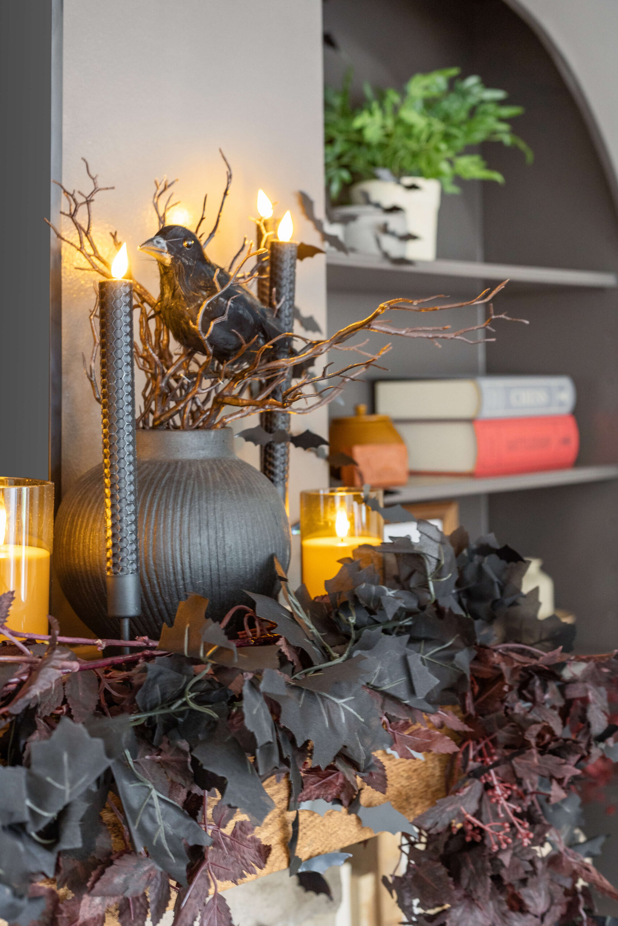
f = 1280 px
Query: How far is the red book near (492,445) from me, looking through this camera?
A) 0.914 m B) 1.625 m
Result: B
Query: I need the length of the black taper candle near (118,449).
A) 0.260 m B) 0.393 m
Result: A
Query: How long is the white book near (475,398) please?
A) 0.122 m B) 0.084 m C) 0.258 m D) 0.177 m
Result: C
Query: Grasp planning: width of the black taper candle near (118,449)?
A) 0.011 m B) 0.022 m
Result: B
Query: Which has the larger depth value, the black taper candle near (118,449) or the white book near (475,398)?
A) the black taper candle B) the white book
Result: B
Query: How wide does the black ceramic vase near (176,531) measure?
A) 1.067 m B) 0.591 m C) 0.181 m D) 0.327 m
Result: C
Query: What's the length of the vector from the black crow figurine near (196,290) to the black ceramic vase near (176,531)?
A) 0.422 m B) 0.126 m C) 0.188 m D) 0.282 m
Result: C
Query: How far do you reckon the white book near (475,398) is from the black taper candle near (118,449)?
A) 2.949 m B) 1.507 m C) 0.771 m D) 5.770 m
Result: C
